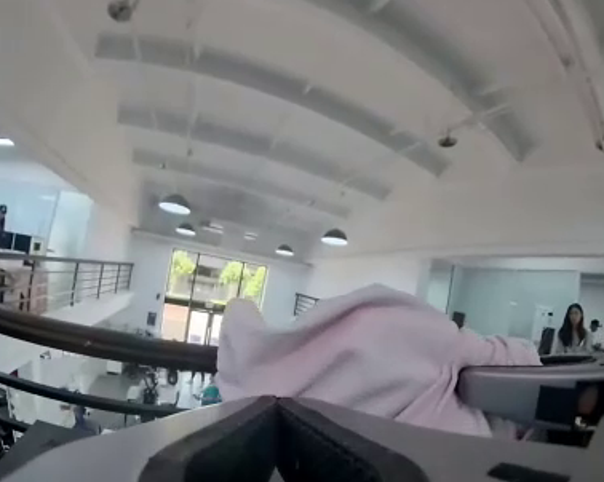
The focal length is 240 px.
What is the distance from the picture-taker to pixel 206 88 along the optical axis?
3075 millimetres

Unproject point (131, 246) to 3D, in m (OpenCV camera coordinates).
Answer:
(-4.616, 0.027, 5.676)

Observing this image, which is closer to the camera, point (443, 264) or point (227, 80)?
point (227, 80)

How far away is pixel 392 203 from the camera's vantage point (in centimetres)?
533.3

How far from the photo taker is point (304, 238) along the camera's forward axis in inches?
287.14

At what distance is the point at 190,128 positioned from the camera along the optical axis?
3.828 m

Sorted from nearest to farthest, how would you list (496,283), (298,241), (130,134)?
(130,134)
(496,283)
(298,241)

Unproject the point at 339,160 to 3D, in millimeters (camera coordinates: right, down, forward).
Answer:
(731, -1562, 4663)

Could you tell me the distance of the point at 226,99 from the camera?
331.6cm

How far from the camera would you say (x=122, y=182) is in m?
4.326

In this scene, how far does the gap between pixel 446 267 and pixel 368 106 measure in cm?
388.5

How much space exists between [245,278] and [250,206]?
204.2 centimetres

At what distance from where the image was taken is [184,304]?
609.3 centimetres

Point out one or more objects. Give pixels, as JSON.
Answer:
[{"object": "garment", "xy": [374, 351]}]

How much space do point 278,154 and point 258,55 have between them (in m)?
2.003

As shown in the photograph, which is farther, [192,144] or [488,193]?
[192,144]

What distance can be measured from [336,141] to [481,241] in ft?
9.412

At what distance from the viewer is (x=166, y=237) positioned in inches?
234.27
